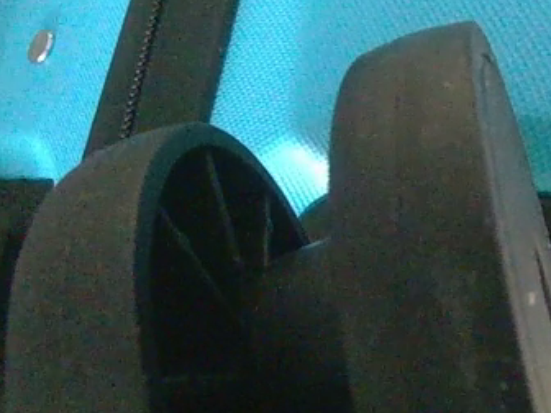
In camera coordinates, point x=20, y=33 has a depth of 8.5 in.
The real-world distance between point x=20, y=33 and point x=214, y=305 is approximately 6.6 in.
The camera sees the black twin wheel near x=433, y=310 at a depth of 2.0 in.
Looking through the camera, point x=261, y=77 is about 6.5 in away.
Measured from the camera, point x=520, y=74 is 4.9 in away.
